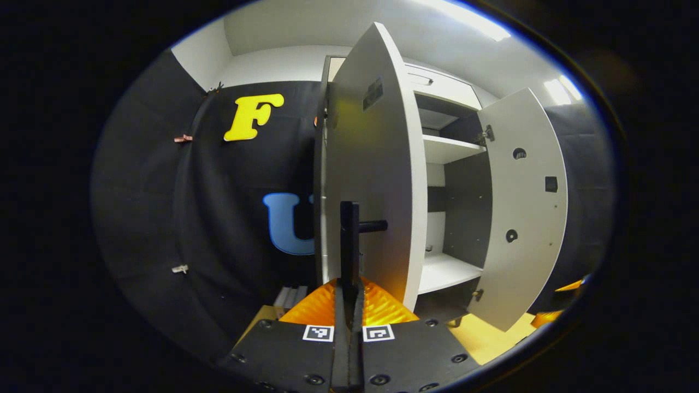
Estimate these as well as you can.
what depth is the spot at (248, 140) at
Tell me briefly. Maybe 601 mm.
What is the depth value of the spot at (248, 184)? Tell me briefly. I'd say 598 mm.
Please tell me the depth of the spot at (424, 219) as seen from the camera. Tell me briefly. Somewhere near 101 mm.
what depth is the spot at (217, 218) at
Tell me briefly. It's about 570 mm away.
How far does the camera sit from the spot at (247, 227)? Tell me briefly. The depth is 589 mm.
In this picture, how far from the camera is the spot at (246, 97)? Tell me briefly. Depth: 593 mm.
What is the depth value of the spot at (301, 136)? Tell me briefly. 633 mm, roughly.
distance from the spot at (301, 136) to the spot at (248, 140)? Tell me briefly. Approximately 228 mm.
